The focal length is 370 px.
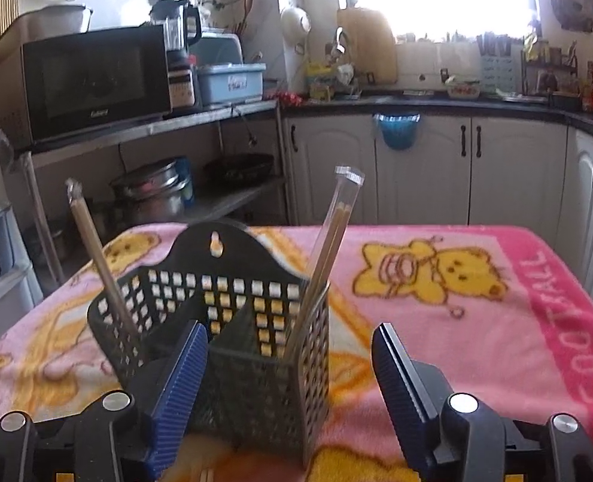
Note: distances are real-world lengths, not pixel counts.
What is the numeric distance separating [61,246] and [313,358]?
1.06 metres

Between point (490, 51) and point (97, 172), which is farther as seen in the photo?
point (490, 51)

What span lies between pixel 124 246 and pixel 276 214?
3.815ft

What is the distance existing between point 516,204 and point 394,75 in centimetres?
99.3

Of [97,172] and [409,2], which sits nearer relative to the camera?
[97,172]

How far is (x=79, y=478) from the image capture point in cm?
4.9

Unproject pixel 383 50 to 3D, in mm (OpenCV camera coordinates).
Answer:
(484, -1049, 1800)

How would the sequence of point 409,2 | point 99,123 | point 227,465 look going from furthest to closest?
point 409,2 > point 99,123 > point 227,465

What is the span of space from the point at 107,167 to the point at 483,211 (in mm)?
1521

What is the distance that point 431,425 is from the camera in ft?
0.23

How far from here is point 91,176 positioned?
119.1 centimetres

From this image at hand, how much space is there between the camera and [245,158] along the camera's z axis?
1683 mm

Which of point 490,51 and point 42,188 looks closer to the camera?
point 42,188

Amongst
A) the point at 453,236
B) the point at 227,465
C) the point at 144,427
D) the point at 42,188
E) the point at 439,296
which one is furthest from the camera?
the point at 42,188

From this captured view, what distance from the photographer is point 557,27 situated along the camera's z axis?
4.242 ft

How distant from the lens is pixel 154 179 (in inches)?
41.21

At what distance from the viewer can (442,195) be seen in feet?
4.78

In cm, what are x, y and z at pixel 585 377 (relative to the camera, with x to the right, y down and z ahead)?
(27.7, 13.0, 25.2)

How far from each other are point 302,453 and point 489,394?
0.16 meters

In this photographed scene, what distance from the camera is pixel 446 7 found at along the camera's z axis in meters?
1.62

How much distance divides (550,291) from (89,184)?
54.24 inches

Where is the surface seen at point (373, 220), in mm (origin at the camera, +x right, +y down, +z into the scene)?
(353, -93, 1657)

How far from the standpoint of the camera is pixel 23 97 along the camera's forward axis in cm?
65.1
